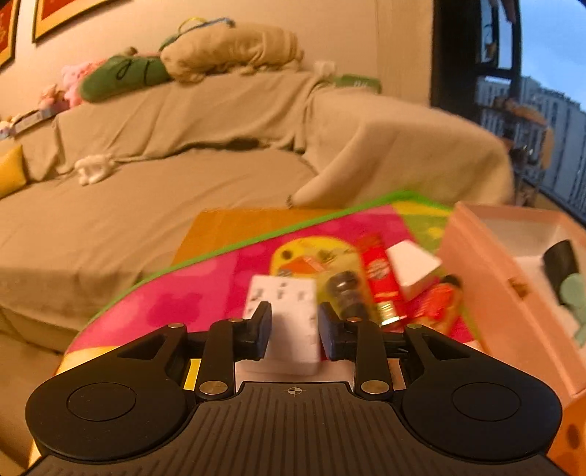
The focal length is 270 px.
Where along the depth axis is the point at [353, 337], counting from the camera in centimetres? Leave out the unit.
9.6

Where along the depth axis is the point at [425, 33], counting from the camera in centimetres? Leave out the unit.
48.9

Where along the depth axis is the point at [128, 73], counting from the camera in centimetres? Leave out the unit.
68.7

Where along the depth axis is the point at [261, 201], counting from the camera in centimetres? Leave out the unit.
52.4

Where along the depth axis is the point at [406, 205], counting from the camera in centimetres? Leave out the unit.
35.3

